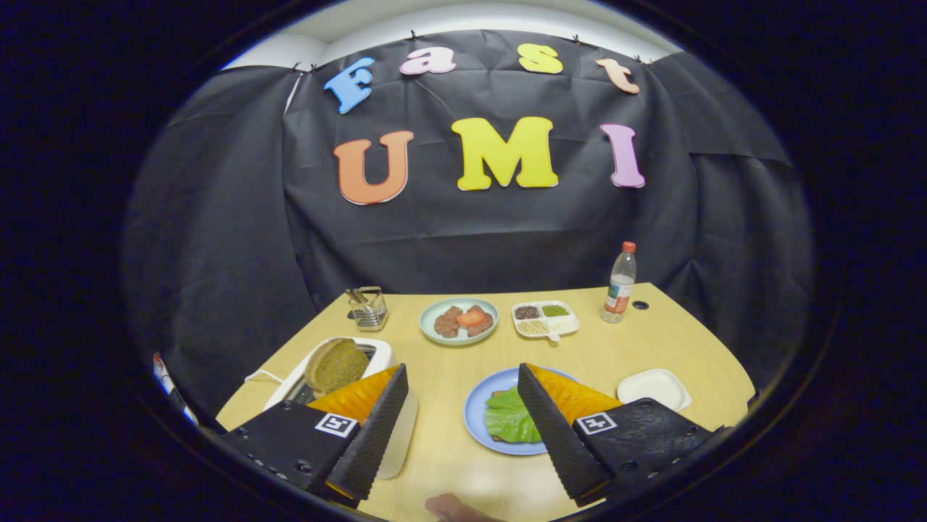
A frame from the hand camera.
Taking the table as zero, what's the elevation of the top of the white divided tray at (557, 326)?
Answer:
It reaches 1.6 cm.
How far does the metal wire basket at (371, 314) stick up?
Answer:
Its top is 10.3 cm up.
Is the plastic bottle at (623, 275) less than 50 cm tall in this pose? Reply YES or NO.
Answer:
YES.
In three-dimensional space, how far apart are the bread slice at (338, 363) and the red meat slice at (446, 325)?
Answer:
approx 38.9 cm
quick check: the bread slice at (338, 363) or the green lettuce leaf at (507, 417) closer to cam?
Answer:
The nearer one is the bread slice.
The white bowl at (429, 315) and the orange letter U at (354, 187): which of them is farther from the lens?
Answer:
Farther: the orange letter U
